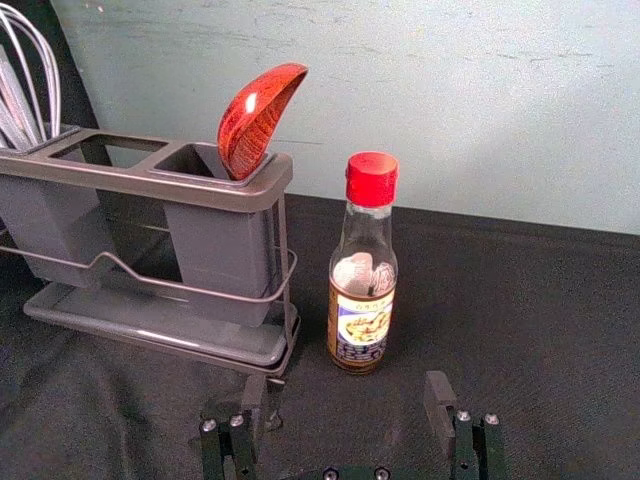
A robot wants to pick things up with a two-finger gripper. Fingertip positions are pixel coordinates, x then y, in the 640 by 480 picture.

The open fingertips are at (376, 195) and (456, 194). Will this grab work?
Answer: No

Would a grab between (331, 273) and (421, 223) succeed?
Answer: No

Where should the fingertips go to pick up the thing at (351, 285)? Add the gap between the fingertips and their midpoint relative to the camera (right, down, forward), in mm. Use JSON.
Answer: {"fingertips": [[323, 208], [409, 220]], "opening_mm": 51, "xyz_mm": [27, -15, 233]}

